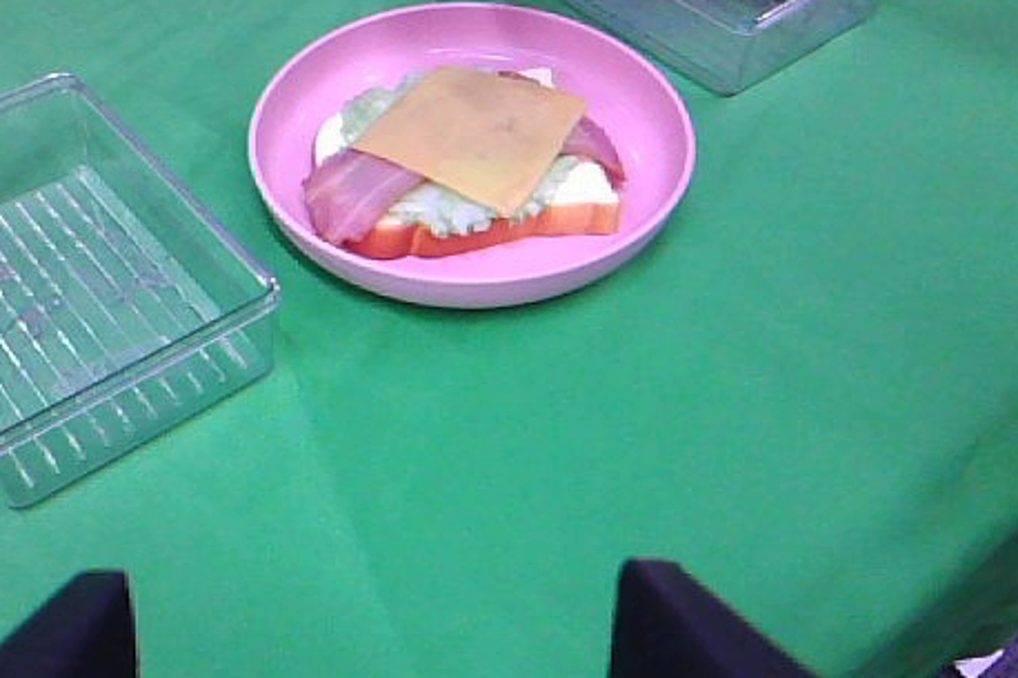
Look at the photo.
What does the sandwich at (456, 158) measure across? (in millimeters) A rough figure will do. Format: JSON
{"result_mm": 145}
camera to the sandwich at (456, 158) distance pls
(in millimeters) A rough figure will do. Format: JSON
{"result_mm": 506}
